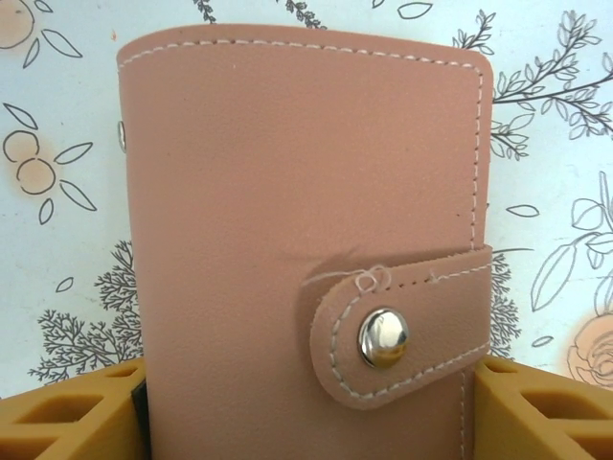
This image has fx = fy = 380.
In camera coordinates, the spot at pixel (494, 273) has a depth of 4 inches.
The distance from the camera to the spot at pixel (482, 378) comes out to 3 inches.
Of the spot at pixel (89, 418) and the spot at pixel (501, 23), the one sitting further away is the spot at pixel (501, 23).
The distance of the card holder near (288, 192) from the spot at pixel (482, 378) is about 2 inches.
